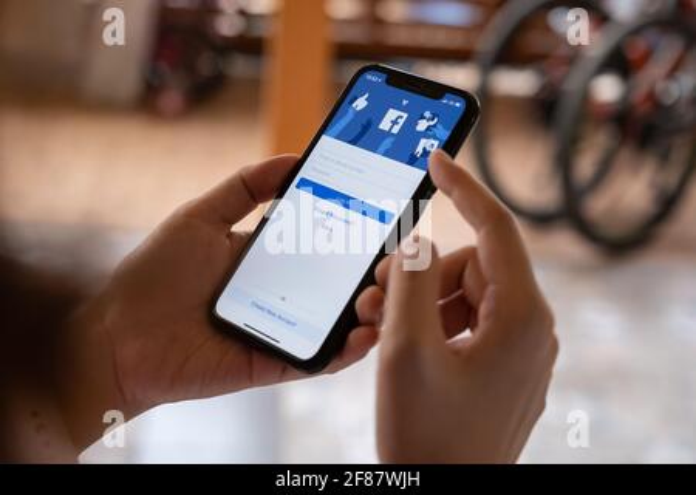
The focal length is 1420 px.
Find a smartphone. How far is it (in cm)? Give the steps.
Pixel: (342, 214)
Opposite edges: (259, 344), (429, 81)
Span in the image = √((429 − 259)² + (344 − 81)²) = 313 px
True span ≈ 13.2 cm
Depth = focal length × true span / span in the image = 1420 × 13.2 / 313 = 59.9 cm
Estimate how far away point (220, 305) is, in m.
0.612
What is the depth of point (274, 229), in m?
0.617
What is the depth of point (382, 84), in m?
0.608
